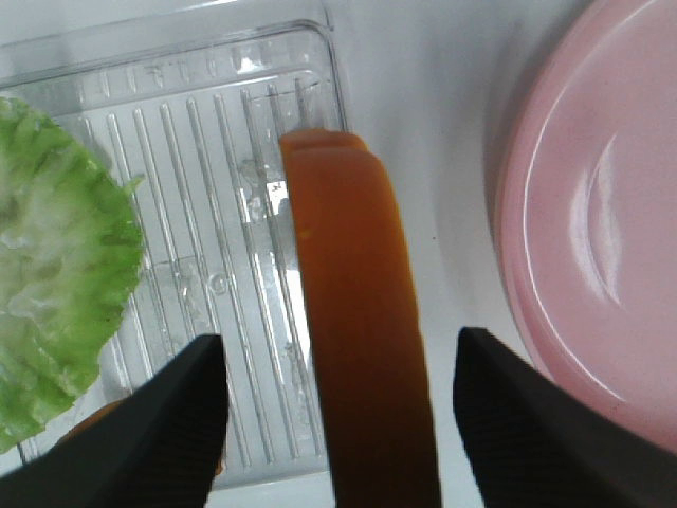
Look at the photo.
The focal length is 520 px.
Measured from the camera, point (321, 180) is 8.9 cm away.
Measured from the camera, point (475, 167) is 21.4 cm away.
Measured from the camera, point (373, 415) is 8.4 cm away.
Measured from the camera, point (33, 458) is 23.8 cm away.
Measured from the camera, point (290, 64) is 20.8 cm away.
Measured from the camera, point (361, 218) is 8.6 cm away.
